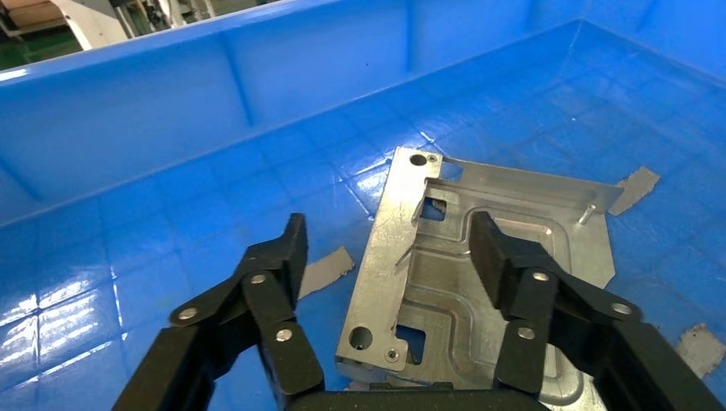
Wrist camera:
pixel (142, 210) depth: 20.4 centimeters
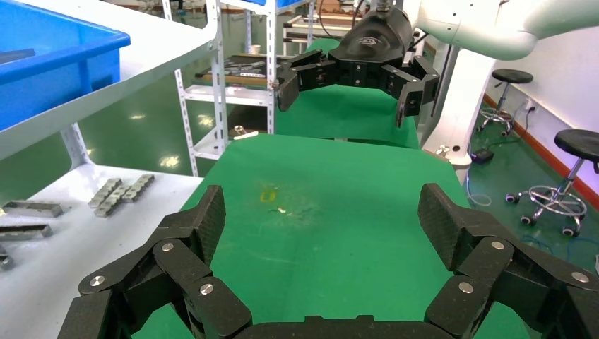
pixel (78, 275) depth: 55.3 centimeters
